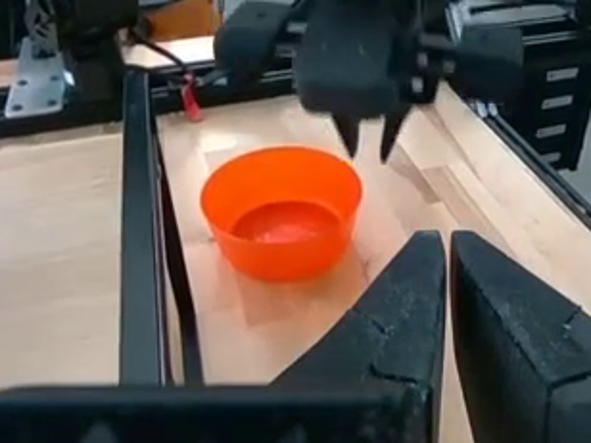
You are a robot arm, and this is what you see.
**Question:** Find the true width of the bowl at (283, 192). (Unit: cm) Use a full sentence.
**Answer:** The bowl at (283, 192) has a width of 11.3cm.

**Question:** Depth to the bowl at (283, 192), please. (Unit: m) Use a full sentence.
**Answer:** The depth of the bowl at (283, 192) is 0.509m.

